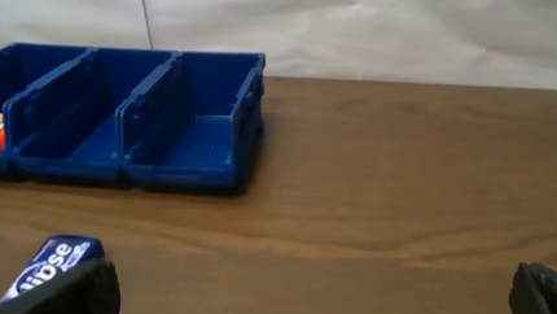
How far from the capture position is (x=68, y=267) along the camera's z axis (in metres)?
0.29

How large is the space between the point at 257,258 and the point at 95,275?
0.793 ft

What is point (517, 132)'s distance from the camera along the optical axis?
0.47 meters

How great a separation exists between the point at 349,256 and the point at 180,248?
0.13 m

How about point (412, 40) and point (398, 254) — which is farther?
point (412, 40)

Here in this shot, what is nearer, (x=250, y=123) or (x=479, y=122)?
(x=250, y=123)

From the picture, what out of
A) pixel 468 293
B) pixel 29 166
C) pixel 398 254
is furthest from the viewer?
pixel 29 166

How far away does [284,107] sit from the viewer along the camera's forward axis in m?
0.54

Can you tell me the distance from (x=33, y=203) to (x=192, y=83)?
19.8 cm

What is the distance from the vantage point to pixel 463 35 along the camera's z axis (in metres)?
0.52

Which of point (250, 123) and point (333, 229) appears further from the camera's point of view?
point (250, 123)

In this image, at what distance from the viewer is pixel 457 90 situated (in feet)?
1.87

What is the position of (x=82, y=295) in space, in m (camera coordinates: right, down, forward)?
(-0.038, 0.027, 0.089)

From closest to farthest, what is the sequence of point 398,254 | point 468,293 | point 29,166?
point 468,293, point 398,254, point 29,166

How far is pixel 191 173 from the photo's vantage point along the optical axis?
1.230 ft

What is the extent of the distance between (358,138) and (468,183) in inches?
5.11

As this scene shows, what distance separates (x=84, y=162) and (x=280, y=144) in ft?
0.62

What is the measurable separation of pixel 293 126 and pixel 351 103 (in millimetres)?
98

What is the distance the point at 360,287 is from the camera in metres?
0.30

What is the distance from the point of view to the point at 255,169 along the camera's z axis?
1.405 ft

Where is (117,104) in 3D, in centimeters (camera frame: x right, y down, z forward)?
(-19.2, -6.4, 52.5)

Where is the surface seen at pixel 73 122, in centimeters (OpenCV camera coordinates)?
(-20.8, -3.6, 45.2)

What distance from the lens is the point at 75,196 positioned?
40.0 centimetres
